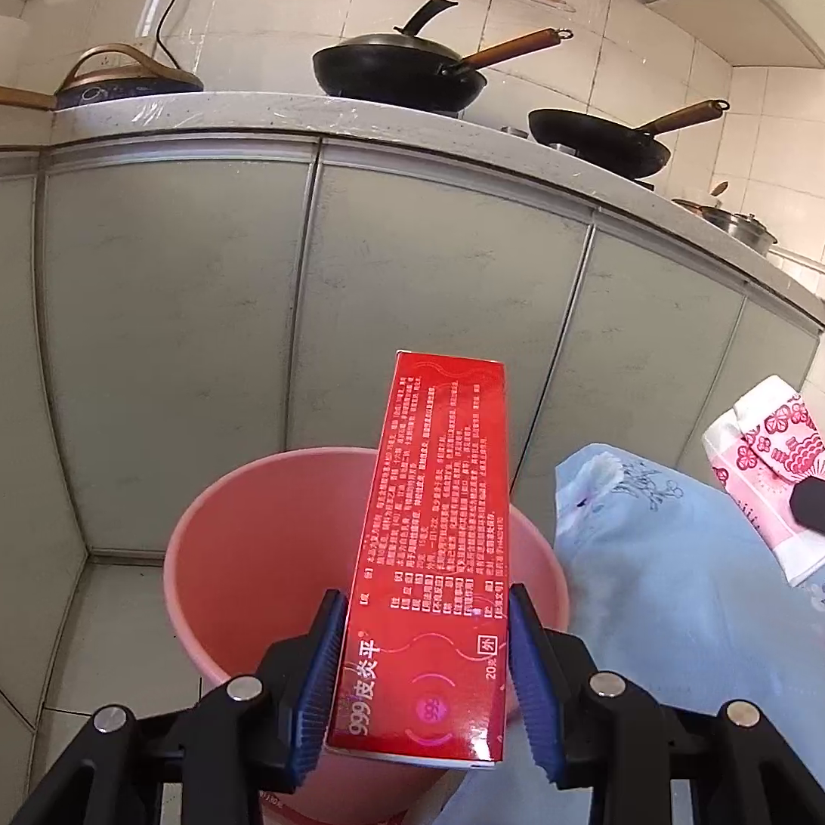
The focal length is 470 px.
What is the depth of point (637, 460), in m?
0.406
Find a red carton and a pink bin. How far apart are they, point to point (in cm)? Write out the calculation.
Red carton: at (420, 695), depth ≈ 9.8 cm
Pink bin: at (256, 551), depth ≈ 30.6 cm
Difference in the image plane ≈ 11.7 cm
Depth difference = 30.6 - 9.8 = 20.8 cm
Total distance = √(difference in the image plane² + depth difference²) = √(11.7² + 20.8²) = 23.9 cm
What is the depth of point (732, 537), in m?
0.355
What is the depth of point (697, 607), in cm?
27.8
